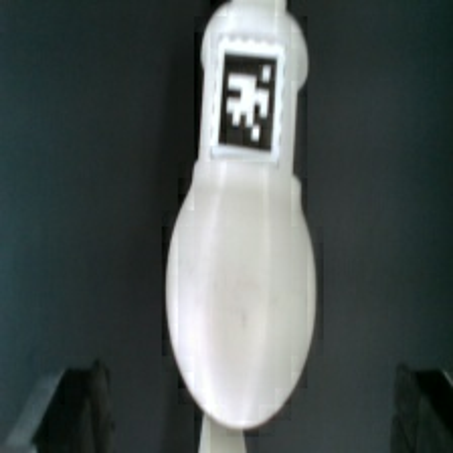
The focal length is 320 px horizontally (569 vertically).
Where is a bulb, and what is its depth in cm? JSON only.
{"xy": [243, 274], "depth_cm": 10.6}
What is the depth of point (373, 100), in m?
0.164
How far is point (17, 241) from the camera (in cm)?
15.5
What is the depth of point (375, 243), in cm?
16.5
